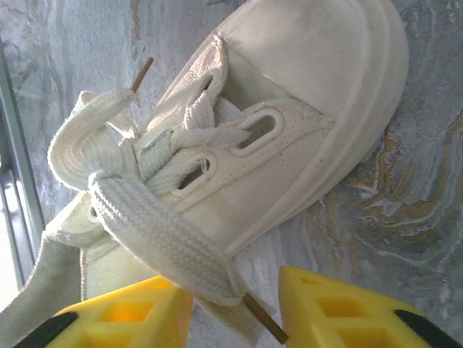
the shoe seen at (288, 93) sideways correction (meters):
right: 0.020
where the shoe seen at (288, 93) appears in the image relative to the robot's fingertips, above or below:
above
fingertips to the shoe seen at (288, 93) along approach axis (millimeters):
39
